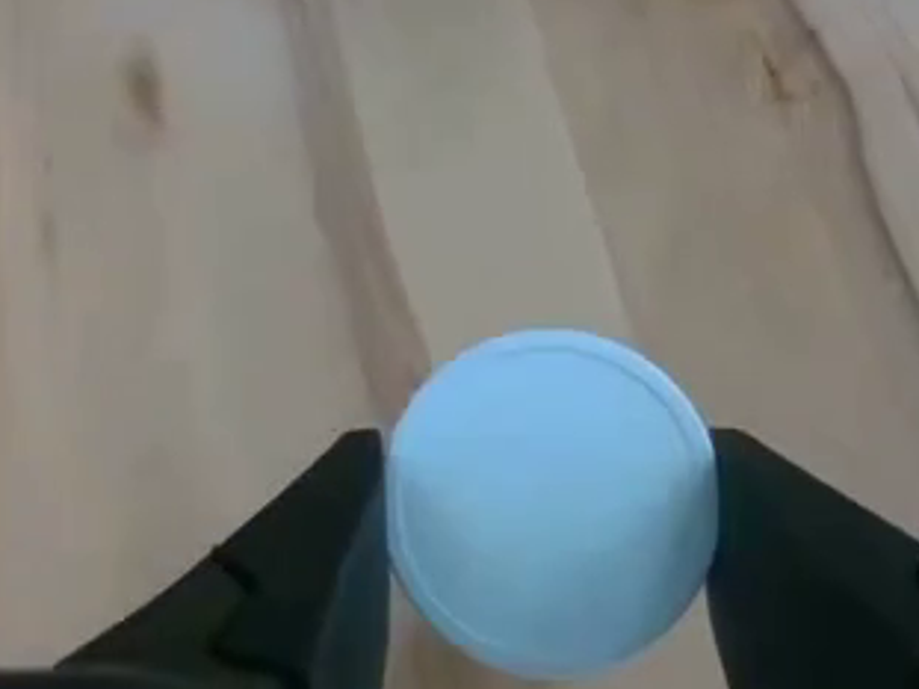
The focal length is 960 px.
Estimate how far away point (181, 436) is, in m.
0.20
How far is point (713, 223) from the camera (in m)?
0.20
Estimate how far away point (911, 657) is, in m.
0.07
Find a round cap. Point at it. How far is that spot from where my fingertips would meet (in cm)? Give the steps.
Where the fingertips would meet: at (565, 491), depth ≈ 10.9 cm
Round cap: at (554, 453), depth ≈ 10.2 cm
Forward = object depth − fingertip depth = 10.2 − 10.9 = -0.7 cm
Right of the fingertips ≈ -0.2 cm
Down from the fingertips ≈ -0.5 cm
Distance = √(forward² + right² + down²) = √((-0.7)² + (-0.2)² + (-0.5)²) = 0.9 cm
